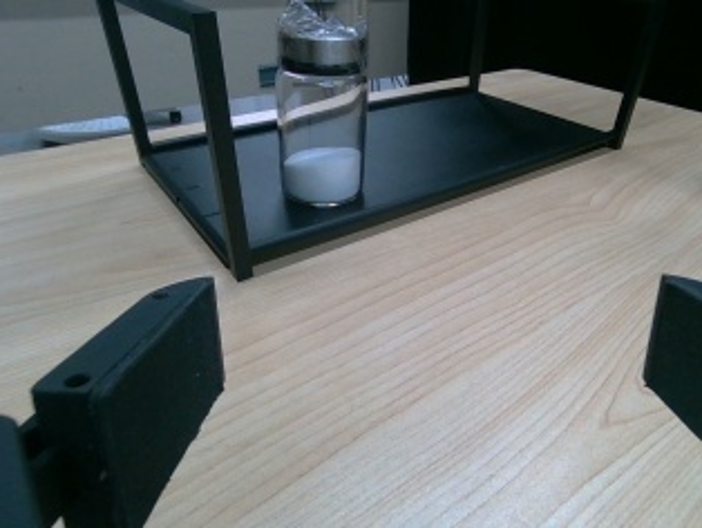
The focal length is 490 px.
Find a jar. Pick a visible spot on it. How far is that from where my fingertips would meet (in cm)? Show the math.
Where the fingertips would meet: pixel (421, 301), depth: about 11.4 cm
Jar: pixel (323, 27), depth: about 28.3 cm
Ahead = object depth - fingertip depth = 28.3 - 11.4 = 16.9 cm
Right of the fingertips: about -4.3 cm
Down from the fingertips: about -14.8 cm
Straight-line distance = sqrt(ahead^2 + right^2 + down^2) = sqrt(16.9^2 + (-4.3)^2 + (-14.8)^2) = 22.9 cm
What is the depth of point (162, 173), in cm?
37.4
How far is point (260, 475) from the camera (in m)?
0.181
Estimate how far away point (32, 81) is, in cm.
130.2
